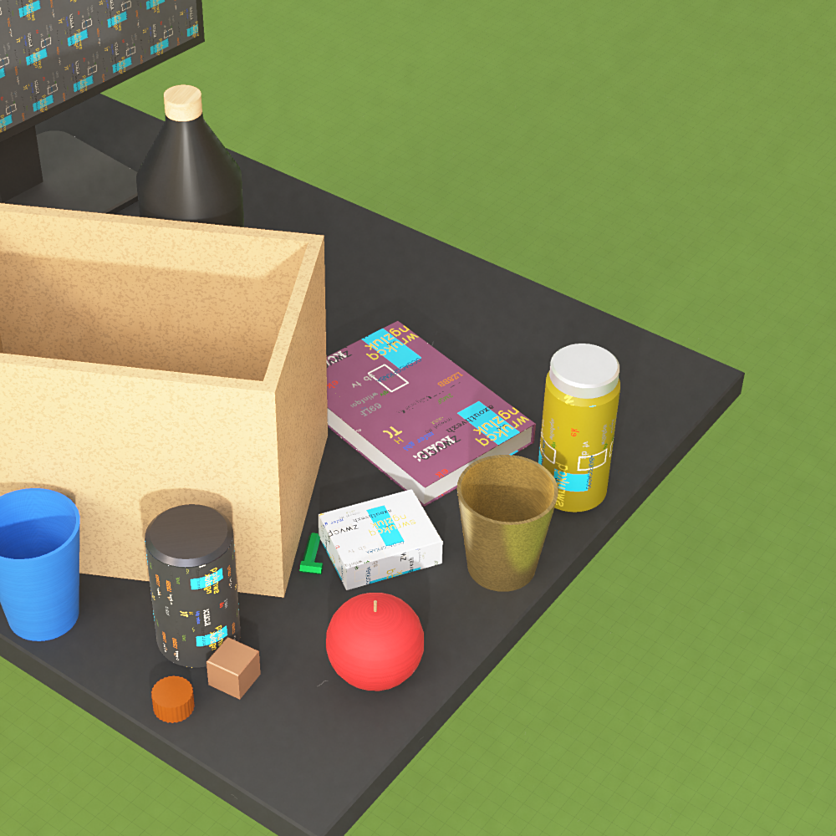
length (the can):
13 cm
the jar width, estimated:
6 cm
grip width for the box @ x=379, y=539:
9 cm
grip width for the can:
6 cm
